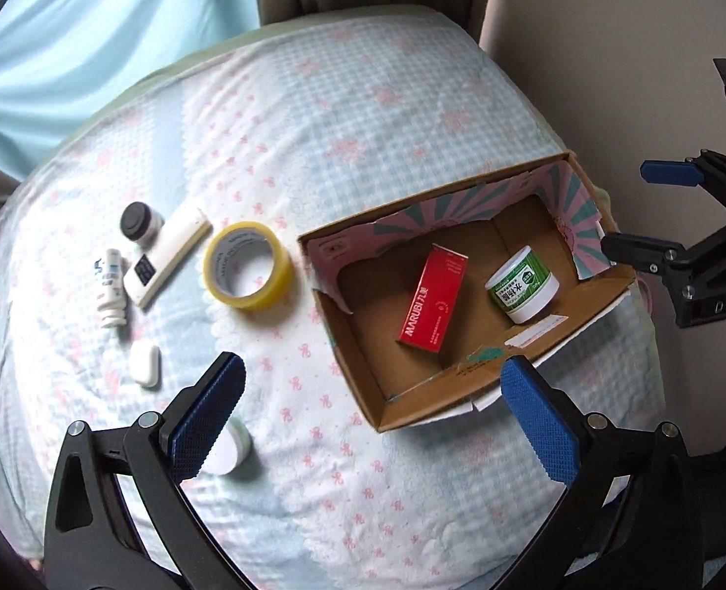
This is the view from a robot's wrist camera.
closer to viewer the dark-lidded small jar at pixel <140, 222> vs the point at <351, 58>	The dark-lidded small jar at pixel <140, 222>.
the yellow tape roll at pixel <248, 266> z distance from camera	347 mm.
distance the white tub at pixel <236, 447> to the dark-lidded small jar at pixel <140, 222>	296 mm.
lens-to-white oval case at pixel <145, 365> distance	307 mm.
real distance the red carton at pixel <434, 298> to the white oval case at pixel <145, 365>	357 mm.
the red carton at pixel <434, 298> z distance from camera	294 mm.
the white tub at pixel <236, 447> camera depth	273 mm.
